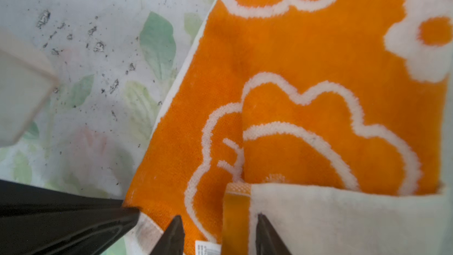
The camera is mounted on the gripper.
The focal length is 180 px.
> Which image half, left or right, should the arm drop a lid in so it shares a side with the part of the towel at (305, 99)? Answer in JSON.
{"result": "right"}
> Is it false that the towel at (305, 99) sits right of the photo's centre? Answer in JSON.
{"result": "no"}
